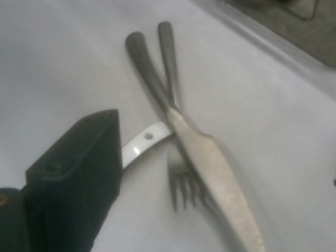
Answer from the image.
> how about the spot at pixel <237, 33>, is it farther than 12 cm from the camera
Yes
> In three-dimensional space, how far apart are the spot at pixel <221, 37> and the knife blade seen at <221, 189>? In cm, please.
Roughly 15.0 cm
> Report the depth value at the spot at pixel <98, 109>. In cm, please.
Roughly 25.9 cm
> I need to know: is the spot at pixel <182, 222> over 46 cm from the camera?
No
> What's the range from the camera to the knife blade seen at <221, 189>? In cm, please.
Roughly 19.1 cm
